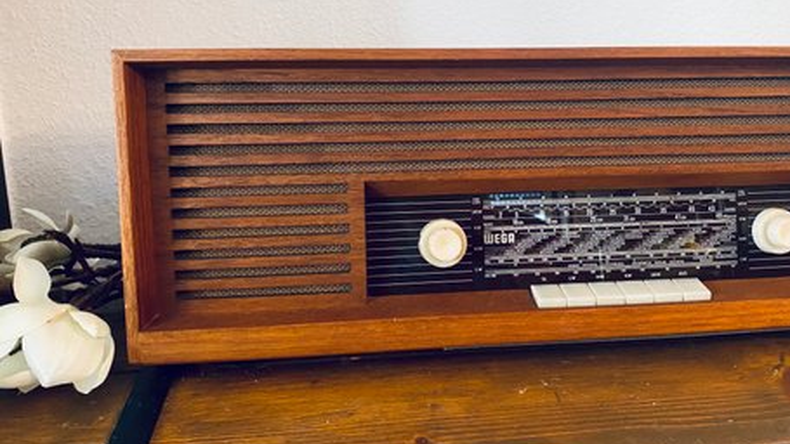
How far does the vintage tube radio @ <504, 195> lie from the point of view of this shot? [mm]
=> 598 millimetres
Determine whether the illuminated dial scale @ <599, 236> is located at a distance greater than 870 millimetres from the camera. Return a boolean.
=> False
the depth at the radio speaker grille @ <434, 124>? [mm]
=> 584 millimetres
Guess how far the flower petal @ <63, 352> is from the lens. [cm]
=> 52.5 centimetres
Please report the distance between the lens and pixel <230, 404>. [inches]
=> 21.9 inches
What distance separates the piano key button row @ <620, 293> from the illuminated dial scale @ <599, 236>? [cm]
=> 4.5 centimetres
